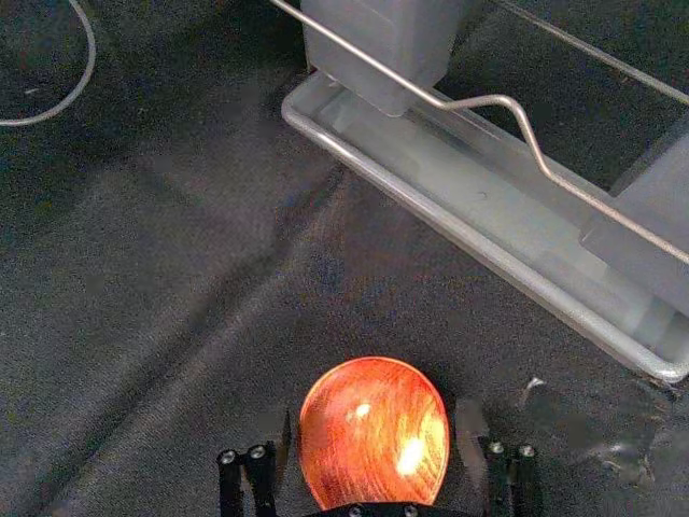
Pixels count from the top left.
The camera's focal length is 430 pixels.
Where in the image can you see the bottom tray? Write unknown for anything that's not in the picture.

(474,231)

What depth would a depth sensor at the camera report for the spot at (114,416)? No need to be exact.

It's about 20 centimeters away.

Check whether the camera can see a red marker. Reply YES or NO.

NO

